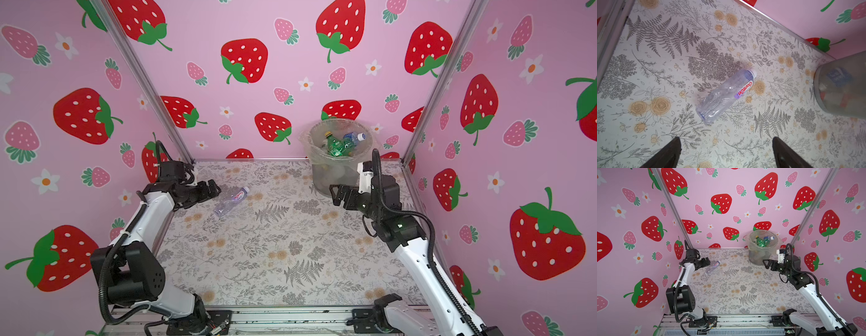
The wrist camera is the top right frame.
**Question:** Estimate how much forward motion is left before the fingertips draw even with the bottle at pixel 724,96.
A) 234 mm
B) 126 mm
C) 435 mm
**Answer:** B

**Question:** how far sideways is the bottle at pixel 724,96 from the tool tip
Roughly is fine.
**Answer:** 4 mm left

